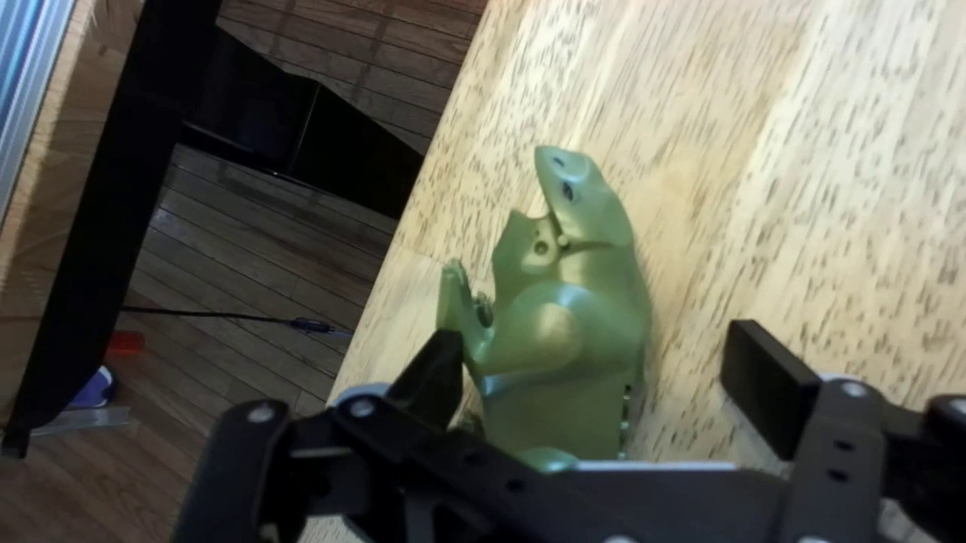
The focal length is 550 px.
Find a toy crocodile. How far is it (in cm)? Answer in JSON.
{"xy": [558, 338], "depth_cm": 14.2}
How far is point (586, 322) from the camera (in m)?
0.143
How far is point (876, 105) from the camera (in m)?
0.160
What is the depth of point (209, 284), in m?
1.260
